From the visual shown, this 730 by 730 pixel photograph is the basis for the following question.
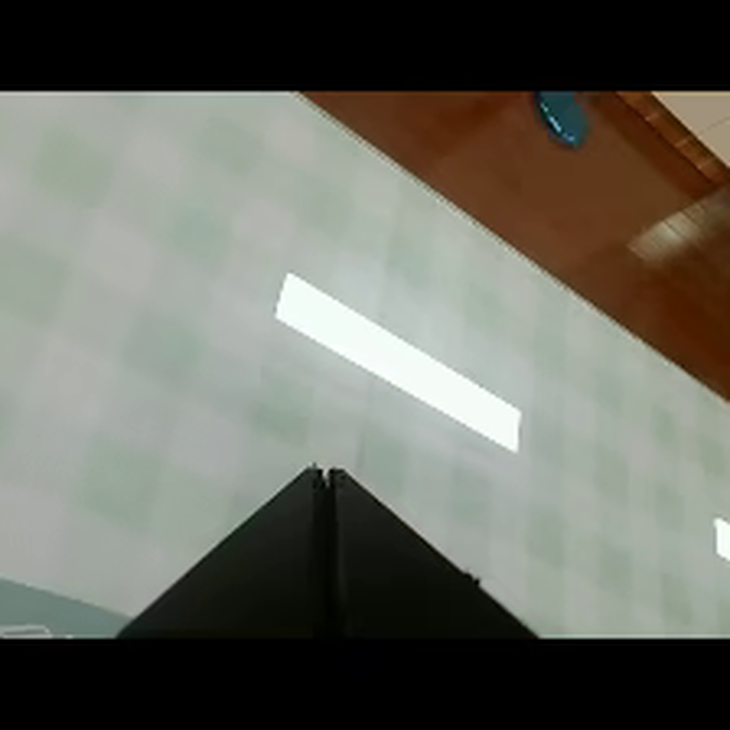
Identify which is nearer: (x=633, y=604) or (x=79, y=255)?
(x=79, y=255)

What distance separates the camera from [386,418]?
51.2cm

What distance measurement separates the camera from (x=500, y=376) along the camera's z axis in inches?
23.55

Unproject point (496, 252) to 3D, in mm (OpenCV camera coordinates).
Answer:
(130, -104, 648)

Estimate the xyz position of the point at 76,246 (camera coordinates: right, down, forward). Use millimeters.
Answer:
(-141, -71, 419)

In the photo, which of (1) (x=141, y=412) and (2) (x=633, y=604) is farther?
(2) (x=633, y=604)

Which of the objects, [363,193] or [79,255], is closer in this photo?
[79,255]

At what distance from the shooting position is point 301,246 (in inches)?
20.44

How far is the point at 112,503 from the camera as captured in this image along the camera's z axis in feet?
1.258

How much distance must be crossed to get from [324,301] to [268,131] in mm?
127

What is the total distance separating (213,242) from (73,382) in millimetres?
132

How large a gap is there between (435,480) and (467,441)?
0.048m

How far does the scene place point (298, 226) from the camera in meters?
0.523

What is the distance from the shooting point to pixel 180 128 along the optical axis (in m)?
0.491

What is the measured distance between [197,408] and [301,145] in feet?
0.740

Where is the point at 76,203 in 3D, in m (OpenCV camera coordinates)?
(-0.144, -0.095, 0.427)

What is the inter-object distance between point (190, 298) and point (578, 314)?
1.249 feet

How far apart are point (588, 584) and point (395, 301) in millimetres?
254

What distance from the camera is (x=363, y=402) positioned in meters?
0.505

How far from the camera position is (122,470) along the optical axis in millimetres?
392

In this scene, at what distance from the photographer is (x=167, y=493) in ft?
1.321
